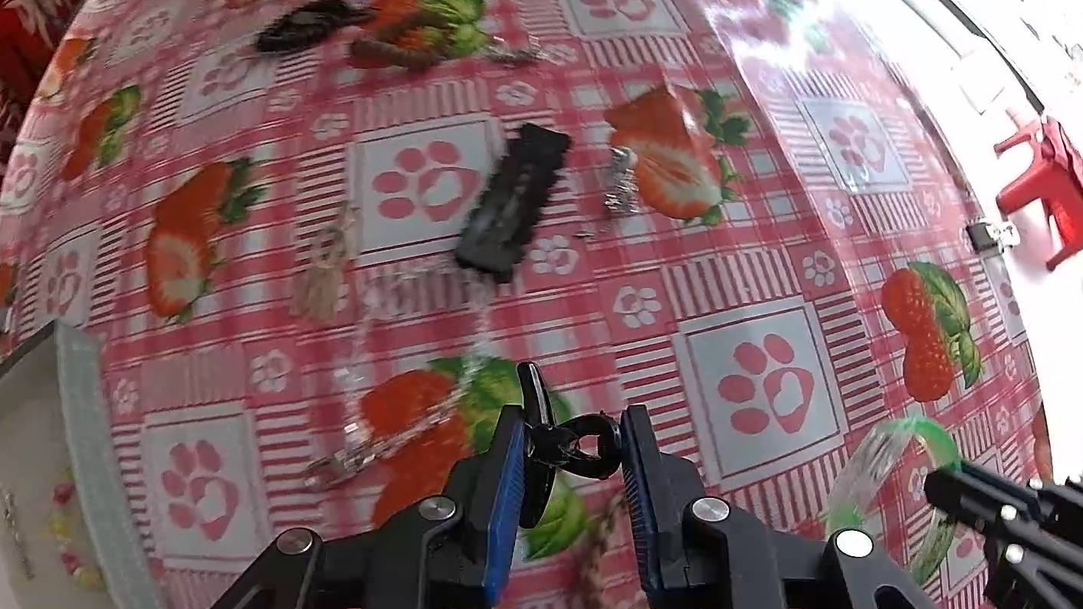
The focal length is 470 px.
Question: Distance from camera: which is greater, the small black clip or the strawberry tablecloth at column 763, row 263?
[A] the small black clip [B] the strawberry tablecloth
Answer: B

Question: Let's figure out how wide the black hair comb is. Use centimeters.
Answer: 2.9 cm

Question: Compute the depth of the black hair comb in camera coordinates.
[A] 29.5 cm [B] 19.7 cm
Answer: B

